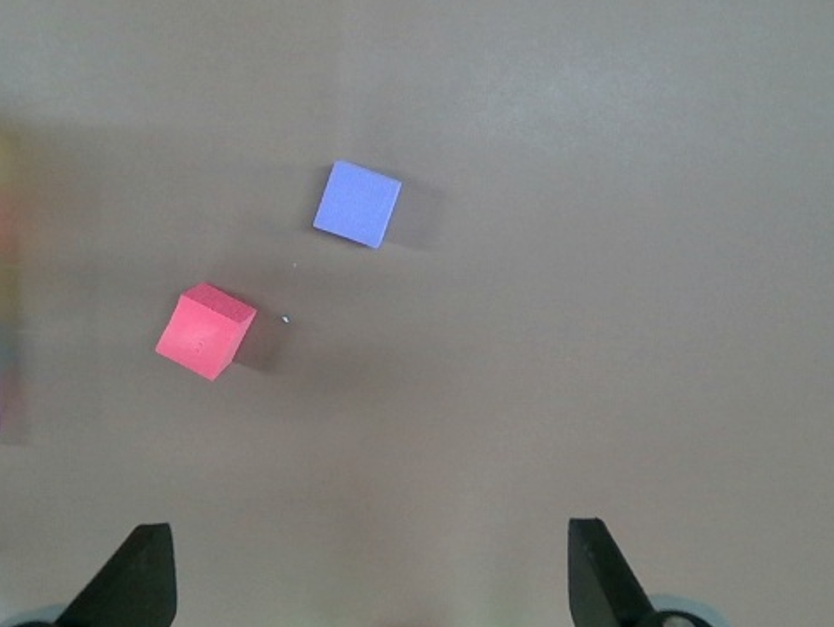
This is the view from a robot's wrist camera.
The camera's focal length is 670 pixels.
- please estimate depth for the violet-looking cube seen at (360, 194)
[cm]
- Somewhere near 57.9 centimetres.
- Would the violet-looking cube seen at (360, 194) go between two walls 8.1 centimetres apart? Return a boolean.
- True
